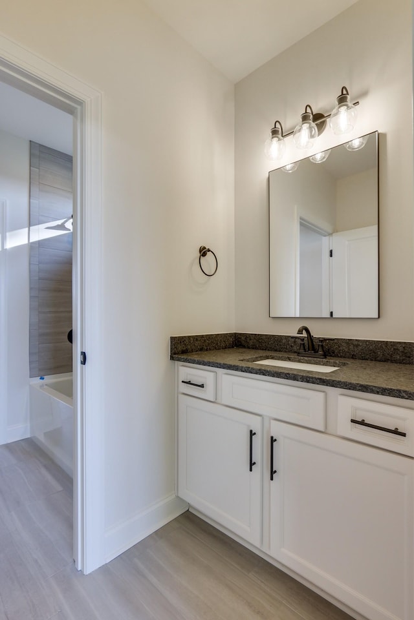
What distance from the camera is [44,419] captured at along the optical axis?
2.56 metres

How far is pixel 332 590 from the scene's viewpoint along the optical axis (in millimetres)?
1137

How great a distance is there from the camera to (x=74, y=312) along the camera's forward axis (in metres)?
1.44

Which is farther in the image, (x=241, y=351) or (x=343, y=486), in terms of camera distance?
(x=241, y=351)

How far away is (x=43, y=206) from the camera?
9.82ft

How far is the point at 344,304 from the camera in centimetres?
169

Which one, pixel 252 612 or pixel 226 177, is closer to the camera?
pixel 252 612

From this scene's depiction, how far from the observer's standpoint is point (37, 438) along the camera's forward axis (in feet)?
8.91

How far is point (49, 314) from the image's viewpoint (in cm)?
303

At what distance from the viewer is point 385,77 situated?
1533mm

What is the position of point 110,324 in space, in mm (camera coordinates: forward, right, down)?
(1483, -462, 69)

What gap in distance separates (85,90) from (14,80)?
280mm

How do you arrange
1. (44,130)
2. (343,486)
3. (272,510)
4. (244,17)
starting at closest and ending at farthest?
(343,486) → (272,510) → (244,17) → (44,130)

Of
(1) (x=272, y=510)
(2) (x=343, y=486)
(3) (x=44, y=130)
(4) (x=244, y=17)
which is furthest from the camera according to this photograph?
(3) (x=44, y=130)

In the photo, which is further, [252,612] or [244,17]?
[244,17]

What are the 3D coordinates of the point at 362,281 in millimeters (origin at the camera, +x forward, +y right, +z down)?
(1621, 812, -150)

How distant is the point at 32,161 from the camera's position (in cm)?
291

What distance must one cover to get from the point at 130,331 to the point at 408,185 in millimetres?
1519

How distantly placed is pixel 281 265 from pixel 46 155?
258cm

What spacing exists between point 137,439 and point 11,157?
9.02ft

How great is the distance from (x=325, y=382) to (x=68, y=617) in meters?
1.31

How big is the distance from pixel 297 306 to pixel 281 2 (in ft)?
5.39

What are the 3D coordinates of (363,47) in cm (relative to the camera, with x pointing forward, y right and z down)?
(161, 81, -137)
